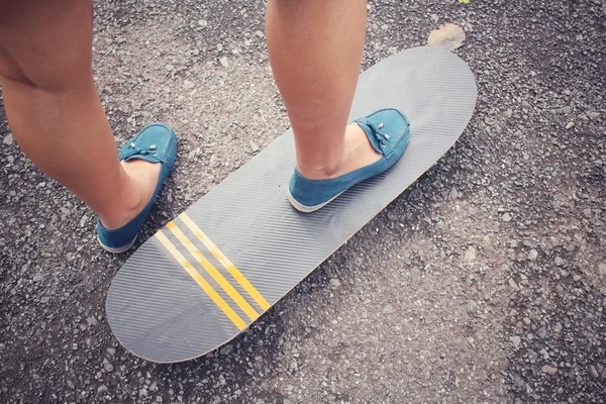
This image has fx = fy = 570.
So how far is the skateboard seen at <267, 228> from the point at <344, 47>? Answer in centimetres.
34.3
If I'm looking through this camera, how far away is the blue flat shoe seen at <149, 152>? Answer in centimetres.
94.9
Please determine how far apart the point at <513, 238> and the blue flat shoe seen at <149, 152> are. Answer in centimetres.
61.5
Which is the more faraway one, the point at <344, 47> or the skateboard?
skateboard
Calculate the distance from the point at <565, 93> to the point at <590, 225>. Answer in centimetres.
25.6
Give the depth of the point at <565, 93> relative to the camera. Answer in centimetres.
102.1
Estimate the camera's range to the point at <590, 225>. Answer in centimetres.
91.9
